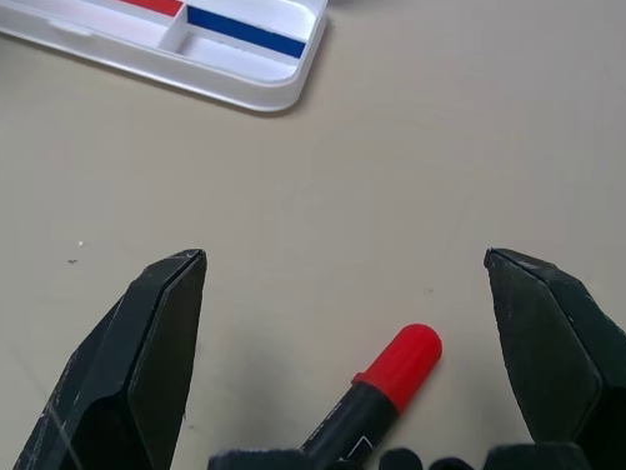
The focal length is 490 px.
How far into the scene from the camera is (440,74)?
25.0cm

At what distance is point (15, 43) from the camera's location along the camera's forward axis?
0.218 metres

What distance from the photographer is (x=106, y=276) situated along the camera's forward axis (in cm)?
17.0

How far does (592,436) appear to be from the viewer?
0.080m

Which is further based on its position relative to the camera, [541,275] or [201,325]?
[201,325]

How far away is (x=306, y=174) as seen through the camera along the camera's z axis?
20.6 cm

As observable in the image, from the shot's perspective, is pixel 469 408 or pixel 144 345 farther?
pixel 469 408

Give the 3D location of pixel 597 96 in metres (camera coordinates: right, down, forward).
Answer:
(0.152, -0.074, 0.263)

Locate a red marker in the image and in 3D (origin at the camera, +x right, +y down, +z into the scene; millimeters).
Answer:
(400, 365), at (28, 43, 160)

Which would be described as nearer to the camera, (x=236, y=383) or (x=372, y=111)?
(x=236, y=383)

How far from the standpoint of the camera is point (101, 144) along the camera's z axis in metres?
0.196

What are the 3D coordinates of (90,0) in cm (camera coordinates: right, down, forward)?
(-10.8, -11.3, 23.5)

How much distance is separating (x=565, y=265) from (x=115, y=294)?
6.97 inches

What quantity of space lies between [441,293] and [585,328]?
104mm

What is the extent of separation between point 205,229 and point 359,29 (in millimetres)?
143

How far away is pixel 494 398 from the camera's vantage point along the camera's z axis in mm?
171

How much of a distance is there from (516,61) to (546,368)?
0.221 metres

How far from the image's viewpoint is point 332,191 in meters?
0.204
